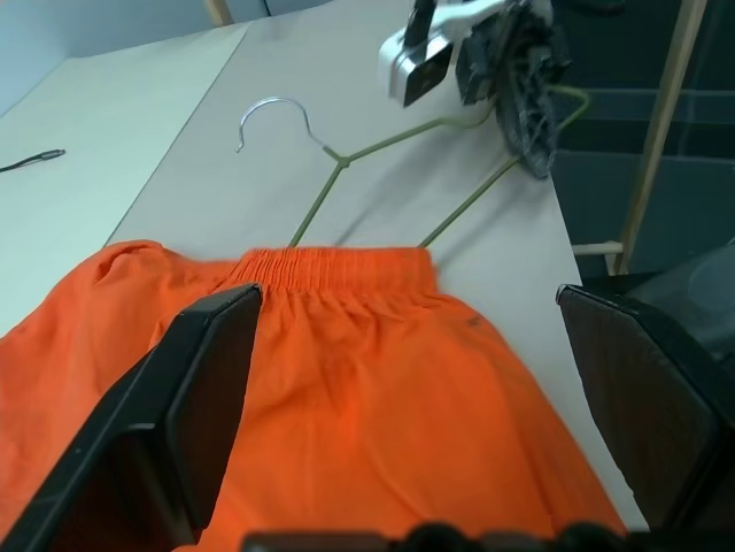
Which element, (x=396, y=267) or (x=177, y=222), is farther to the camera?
(x=177, y=222)

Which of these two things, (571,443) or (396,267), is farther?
(396,267)

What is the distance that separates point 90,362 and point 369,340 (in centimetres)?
17.3

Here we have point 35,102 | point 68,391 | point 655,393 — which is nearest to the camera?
point 655,393

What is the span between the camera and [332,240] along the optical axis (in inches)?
13.39

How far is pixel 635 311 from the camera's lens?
79mm

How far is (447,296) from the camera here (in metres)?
0.265

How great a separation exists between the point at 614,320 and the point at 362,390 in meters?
0.170

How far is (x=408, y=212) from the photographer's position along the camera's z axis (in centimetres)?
34.0

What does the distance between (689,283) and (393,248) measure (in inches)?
11.30

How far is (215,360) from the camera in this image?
7.5cm

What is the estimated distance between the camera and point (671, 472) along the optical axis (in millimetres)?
67

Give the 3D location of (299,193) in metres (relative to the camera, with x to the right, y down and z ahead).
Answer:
(-0.057, -0.071, 0.388)

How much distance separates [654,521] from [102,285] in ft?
1.086

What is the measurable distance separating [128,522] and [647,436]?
0.260 feet

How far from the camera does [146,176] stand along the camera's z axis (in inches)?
19.04

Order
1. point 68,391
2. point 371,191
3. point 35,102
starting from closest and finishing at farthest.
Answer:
point 68,391 < point 371,191 < point 35,102

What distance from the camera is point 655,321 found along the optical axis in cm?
7.6

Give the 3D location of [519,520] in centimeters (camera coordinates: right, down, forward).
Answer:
(6.1, 9.7, 17.8)

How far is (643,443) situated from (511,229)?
0.797 ft

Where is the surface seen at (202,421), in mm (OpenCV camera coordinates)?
(-25, 22, 70)

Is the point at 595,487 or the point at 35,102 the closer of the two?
the point at 595,487

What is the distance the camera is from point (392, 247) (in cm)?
29.5
